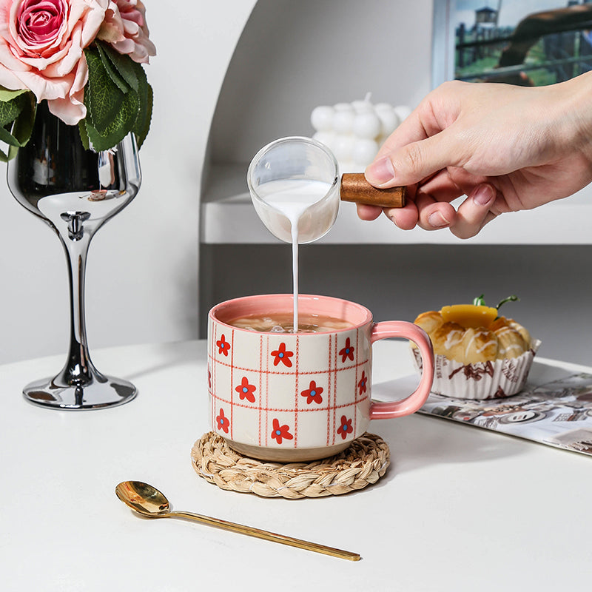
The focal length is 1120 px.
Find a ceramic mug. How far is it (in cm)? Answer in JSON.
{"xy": [301, 378], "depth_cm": 60.7}
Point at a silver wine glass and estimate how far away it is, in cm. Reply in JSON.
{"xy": [74, 220], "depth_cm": 78.3}
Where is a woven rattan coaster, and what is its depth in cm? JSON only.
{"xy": [291, 474], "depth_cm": 61.7}
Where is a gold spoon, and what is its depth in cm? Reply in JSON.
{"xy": [162, 510], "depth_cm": 59.5}
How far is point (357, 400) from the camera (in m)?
0.626
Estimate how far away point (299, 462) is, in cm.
63.4
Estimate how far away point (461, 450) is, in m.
0.683
